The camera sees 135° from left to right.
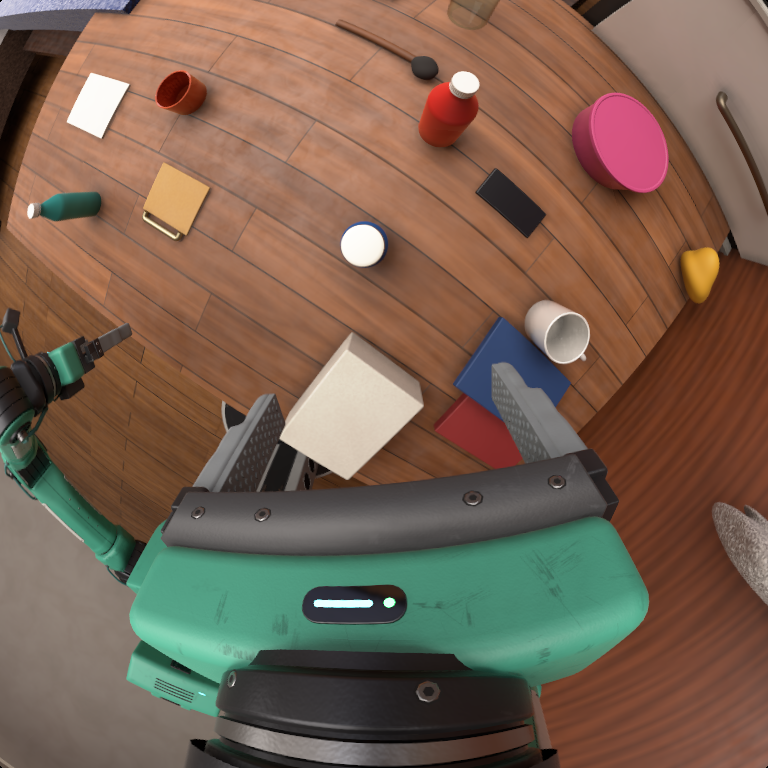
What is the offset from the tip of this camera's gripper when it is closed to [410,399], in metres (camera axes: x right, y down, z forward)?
(0.043, 0.019, 0.364)

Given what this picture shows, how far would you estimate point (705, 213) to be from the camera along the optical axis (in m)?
0.411

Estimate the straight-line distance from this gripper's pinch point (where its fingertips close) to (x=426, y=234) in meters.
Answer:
0.418

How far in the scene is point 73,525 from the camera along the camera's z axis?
0.432 metres

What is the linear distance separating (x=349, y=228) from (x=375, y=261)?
0.064 metres

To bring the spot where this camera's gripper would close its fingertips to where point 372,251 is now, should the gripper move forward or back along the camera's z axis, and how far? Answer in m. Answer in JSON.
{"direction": "forward", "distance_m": 0.240}

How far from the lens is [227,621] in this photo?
0.149 ft

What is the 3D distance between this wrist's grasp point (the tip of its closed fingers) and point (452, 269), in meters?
0.422

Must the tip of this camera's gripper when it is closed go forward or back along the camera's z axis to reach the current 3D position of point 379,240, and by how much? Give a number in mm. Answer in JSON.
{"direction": "forward", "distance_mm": 234}

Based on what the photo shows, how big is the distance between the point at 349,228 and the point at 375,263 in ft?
0.204

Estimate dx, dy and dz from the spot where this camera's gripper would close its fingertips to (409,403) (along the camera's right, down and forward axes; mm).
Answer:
(42, 26, 368)

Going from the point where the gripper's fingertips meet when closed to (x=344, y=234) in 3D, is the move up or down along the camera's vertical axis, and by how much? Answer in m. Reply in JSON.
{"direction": "up", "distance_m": 0.202}

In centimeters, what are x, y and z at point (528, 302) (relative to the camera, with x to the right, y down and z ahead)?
(26.2, -14.8, 54.0)

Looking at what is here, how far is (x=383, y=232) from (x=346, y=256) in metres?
0.064

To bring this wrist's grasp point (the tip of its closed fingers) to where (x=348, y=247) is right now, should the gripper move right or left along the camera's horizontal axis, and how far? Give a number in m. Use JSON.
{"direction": "left", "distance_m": 0.046}

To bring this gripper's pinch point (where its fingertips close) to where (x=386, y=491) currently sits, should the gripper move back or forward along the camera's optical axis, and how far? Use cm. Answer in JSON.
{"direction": "back", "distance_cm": 9.0}

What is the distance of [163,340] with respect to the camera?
22.61 inches

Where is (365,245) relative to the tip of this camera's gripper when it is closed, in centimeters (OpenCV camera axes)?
(-2.4, -18.8, 23.7)

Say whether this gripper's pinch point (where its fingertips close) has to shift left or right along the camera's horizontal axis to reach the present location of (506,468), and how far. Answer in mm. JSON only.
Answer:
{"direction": "right", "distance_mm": 30}

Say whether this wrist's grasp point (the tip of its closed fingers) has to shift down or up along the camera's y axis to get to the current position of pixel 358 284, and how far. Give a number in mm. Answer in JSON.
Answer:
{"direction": "up", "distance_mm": 174}
